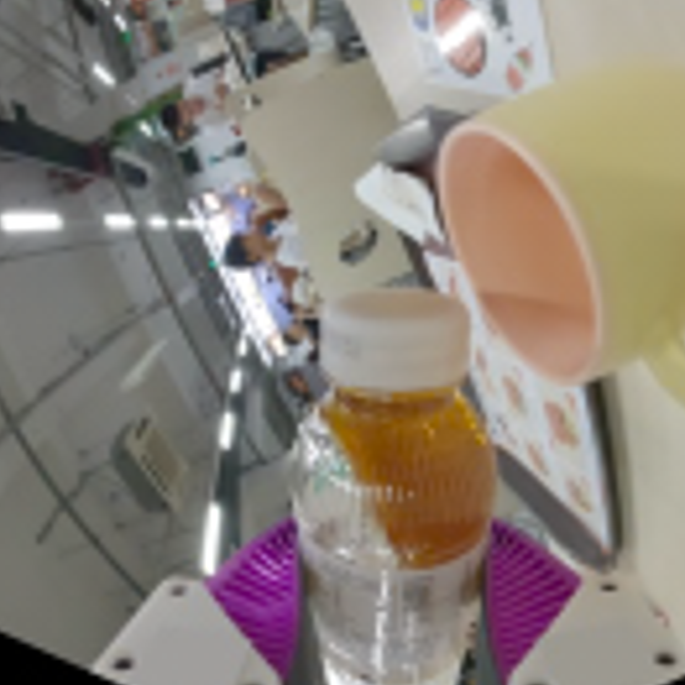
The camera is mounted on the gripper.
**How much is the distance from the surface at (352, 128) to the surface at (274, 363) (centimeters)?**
783.1

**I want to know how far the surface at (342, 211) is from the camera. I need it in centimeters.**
66.6

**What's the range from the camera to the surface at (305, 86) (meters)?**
0.639

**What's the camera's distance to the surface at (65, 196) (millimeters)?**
5634

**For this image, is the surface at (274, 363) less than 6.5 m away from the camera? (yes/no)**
no

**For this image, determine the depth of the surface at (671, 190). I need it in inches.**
3.3

